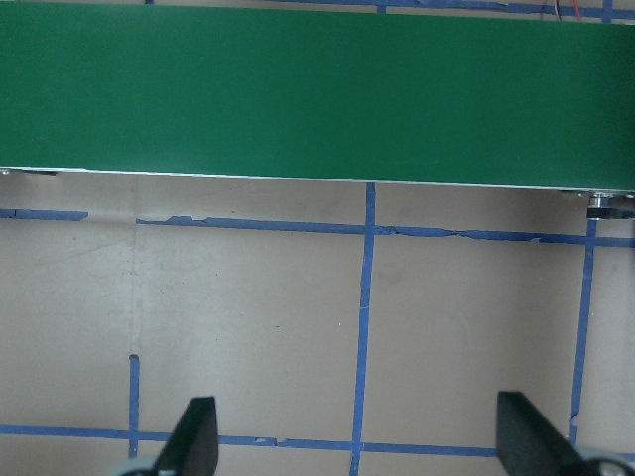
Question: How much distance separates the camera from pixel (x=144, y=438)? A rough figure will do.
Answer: ~509 mm

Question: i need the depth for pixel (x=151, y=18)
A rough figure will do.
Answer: ~411 mm

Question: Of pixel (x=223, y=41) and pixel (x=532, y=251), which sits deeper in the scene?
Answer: Pixel (x=532, y=251)

